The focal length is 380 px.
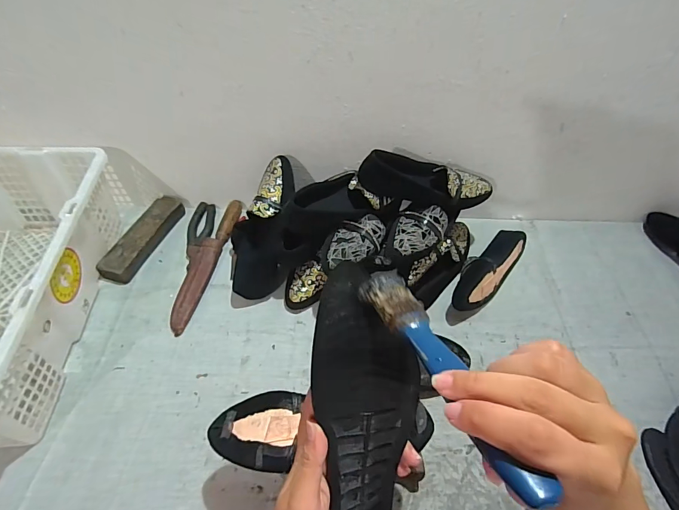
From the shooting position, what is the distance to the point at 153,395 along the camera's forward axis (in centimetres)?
59.7

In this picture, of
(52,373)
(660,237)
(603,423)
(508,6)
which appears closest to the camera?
(603,423)

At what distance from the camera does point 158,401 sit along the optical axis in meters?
0.59

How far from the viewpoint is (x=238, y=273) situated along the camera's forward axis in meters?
0.68

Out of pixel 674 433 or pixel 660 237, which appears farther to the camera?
pixel 660 237

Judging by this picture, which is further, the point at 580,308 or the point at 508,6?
the point at 580,308

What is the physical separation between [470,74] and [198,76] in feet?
1.42

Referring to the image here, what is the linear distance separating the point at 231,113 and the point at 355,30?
253 mm

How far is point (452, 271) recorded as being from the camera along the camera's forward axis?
0.73 metres

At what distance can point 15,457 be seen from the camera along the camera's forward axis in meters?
0.55

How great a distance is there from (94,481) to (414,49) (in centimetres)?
74.6

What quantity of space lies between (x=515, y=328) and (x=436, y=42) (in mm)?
494

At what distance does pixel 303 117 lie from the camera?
2.268 ft

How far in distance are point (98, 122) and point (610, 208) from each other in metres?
1.02

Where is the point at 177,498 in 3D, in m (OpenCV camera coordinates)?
(-0.206, 0.316, 0.511)

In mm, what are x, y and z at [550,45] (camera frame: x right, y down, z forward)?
(320, -314, 559)

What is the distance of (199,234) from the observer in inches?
31.48

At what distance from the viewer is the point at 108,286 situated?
729 millimetres

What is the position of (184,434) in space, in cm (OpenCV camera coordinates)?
(-21.8, 25.6, 56.3)

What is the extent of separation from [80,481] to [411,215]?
0.60m

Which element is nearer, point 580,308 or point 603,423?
point 603,423

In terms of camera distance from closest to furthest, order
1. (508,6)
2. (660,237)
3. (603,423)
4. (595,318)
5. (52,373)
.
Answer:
(603,423), (508,6), (52,373), (595,318), (660,237)

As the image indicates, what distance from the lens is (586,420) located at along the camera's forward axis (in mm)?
155
